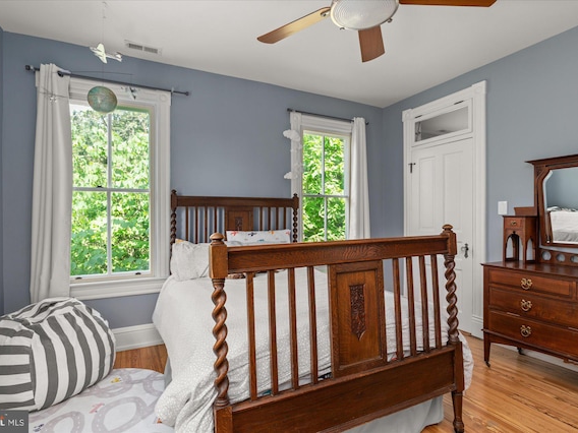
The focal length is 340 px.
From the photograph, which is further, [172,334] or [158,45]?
[158,45]

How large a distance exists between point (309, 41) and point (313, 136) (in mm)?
1405

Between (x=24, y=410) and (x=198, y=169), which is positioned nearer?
(x=24, y=410)

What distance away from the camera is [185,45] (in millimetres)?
2967

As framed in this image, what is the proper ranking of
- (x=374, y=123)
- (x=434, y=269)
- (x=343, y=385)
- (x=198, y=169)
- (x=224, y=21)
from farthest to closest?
(x=374, y=123), (x=198, y=169), (x=224, y=21), (x=434, y=269), (x=343, y=385)

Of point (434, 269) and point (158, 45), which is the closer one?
point (434, 269)

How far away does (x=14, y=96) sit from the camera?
275 centimetres

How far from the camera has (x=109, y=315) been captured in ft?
10.1

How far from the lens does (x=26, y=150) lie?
280cm

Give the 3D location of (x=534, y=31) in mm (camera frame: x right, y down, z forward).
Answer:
(2005, -1516, 2808)

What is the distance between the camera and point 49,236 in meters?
2.76

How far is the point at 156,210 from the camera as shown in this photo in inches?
129

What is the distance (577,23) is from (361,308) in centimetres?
296

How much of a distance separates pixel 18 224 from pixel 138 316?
127 centimetres

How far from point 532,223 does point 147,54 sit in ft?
12.3

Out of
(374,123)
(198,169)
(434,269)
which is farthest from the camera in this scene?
(374,123)

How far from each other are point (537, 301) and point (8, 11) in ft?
14.5

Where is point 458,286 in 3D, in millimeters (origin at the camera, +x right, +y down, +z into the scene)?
(1842, 758, 3730)

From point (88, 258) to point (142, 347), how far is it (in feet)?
3.18

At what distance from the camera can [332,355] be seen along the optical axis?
1.54 m

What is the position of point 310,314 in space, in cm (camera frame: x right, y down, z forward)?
(10, 43, 150)

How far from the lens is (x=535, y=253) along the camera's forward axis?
298cm

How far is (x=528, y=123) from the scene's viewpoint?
122 inches
